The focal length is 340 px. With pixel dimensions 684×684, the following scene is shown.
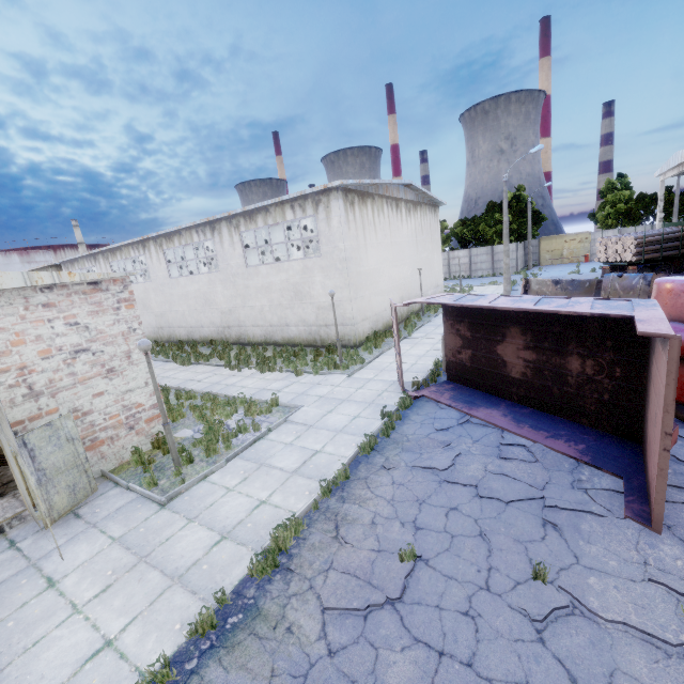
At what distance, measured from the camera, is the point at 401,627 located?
4.39 m

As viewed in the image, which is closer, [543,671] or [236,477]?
[543,671]

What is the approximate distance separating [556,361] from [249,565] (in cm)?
788

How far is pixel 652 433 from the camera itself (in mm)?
5590

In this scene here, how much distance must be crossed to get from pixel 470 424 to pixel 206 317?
1996 cm

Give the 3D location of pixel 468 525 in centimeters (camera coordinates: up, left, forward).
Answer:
(-313, -216, 584)

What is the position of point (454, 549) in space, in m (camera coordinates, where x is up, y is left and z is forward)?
(-3.29, -1.78, 5.41)

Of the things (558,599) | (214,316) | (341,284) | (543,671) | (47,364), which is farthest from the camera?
(214,316)

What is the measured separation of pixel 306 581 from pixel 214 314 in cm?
2061

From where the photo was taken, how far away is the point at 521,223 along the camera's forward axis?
150ft

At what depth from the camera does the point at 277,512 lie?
677 centimetres

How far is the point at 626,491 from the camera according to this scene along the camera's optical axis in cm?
594

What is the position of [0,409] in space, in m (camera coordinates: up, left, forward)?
(-1.12, 5.66, 5.66)

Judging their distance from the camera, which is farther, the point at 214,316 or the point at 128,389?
the point at 214,316

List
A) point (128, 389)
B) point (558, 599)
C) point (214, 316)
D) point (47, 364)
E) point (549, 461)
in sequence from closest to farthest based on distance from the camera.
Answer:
point (558, 599) < point (549, 461) < point (47, 364) < point (128, 389) < point (214, 316)

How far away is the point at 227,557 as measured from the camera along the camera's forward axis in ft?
19.2

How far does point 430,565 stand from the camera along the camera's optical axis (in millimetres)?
5191

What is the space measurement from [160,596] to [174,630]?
0.72 meters

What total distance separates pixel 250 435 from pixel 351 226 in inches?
458

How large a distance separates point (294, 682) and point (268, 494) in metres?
3.60

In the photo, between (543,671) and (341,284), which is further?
(341,284)

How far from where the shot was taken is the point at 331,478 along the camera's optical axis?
7.37 metres

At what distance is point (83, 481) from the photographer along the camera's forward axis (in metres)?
7.78
